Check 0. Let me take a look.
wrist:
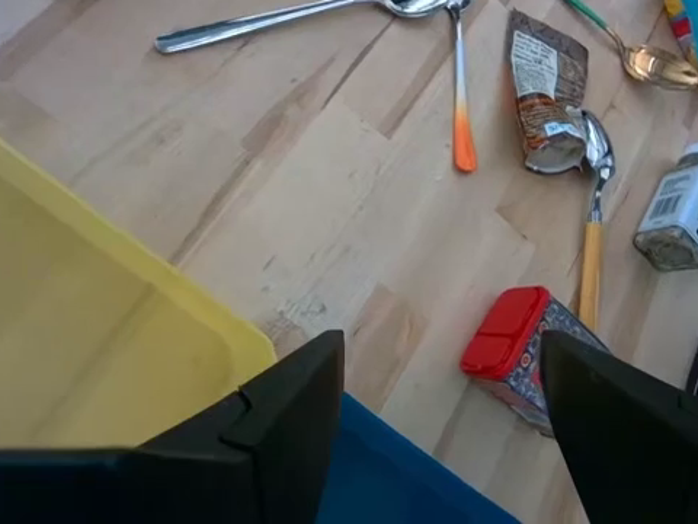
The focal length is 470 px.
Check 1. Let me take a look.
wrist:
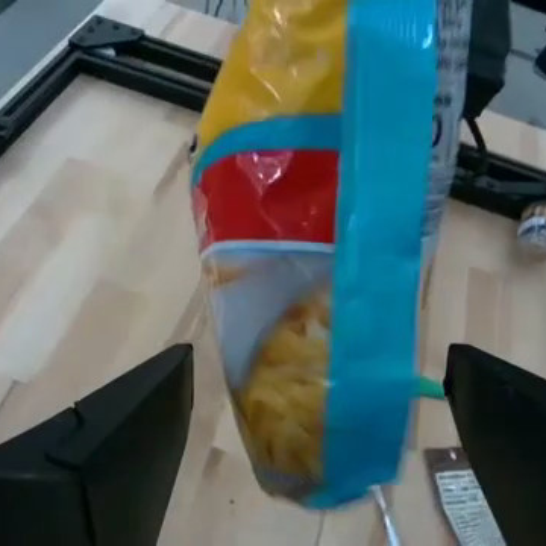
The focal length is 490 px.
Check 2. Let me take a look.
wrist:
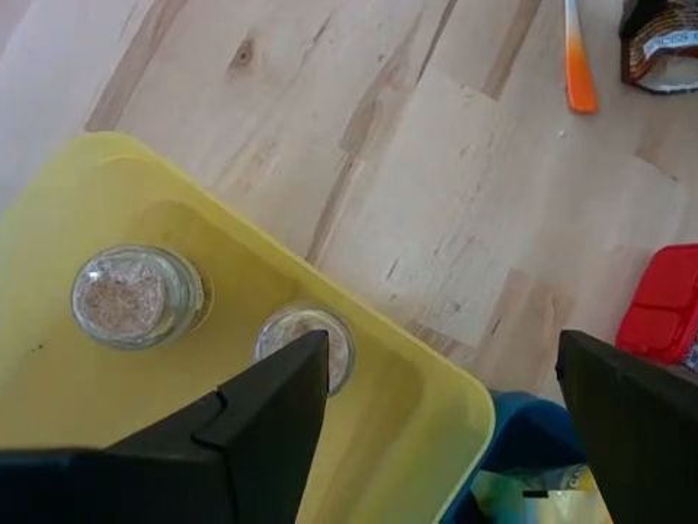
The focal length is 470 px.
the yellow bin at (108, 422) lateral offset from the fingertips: Left 0.15 m.
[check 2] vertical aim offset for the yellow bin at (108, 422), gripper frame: Down 0.09 m.
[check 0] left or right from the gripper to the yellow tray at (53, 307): Left.
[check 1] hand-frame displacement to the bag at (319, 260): Left 0.00 m, up 0.03 m and back 0.02 m.
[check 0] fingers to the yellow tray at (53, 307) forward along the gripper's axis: 0.10 m.
